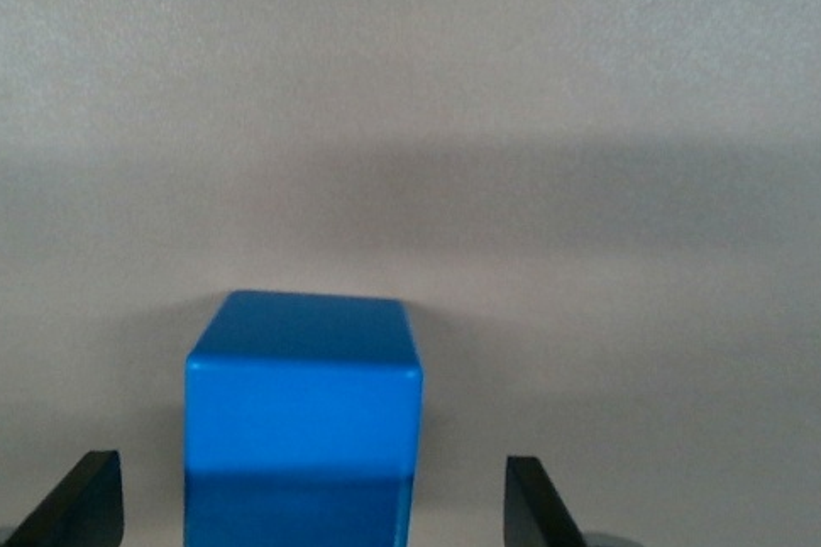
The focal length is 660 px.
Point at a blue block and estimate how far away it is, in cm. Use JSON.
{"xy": [303, 383], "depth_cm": 13.3}
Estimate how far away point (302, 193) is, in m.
0.17
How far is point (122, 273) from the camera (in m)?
0.17
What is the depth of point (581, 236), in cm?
17.7
